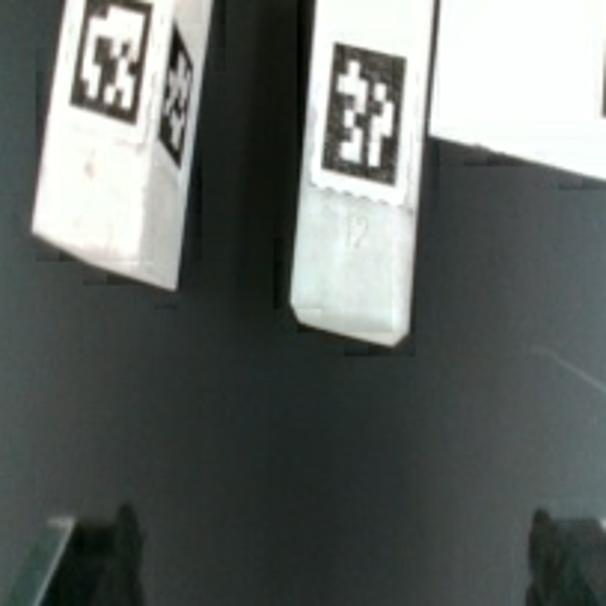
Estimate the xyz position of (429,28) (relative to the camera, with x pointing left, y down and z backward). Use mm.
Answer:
(-33, -41, -124)

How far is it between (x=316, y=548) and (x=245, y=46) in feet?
0.31

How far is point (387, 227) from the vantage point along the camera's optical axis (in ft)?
0.39

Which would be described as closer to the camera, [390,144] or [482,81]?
[390,144]

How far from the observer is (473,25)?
153 millimetres

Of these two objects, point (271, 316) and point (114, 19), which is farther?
point (271, 316)

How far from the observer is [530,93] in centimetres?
15.1

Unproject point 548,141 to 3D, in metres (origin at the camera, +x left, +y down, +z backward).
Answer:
(-0.077, -0.029, -0.149)

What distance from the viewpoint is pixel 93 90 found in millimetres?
128

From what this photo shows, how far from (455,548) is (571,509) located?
0.04 meters

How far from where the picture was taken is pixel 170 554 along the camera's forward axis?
150mm

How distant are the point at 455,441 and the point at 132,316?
0.350ft

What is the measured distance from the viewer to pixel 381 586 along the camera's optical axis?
0.474 ft

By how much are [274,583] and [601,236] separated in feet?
0.39

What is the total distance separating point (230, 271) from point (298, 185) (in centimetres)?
2.8

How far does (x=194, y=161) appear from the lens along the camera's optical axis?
0.517ft

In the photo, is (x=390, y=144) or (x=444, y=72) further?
(x=444, y=72)

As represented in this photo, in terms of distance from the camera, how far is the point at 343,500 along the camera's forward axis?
0.482 ft

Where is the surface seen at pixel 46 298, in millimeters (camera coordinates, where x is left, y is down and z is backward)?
(86, -1, -158)

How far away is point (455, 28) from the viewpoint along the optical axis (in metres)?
0.15
